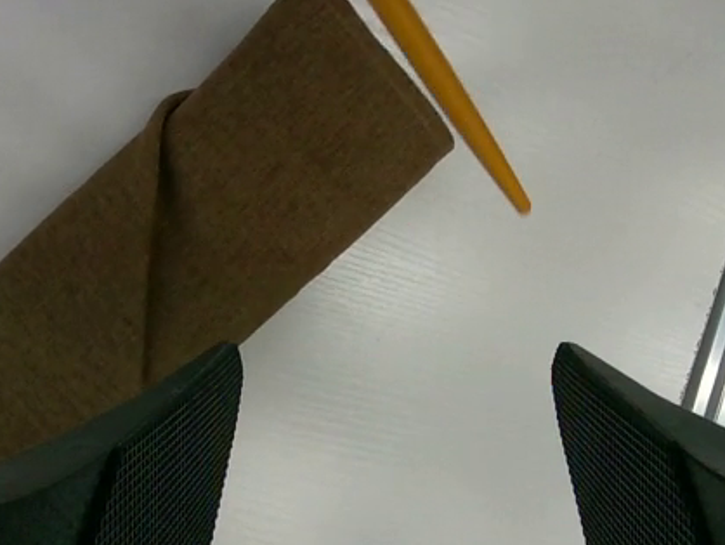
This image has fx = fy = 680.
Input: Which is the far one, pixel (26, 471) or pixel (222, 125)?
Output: pixel (222, 125)
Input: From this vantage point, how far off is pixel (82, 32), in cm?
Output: 29.3
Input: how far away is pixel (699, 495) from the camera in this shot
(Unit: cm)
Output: 7.5
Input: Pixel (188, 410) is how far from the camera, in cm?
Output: 11.4
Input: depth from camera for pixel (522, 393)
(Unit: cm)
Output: 35.7
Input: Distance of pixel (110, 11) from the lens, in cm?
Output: 29.5
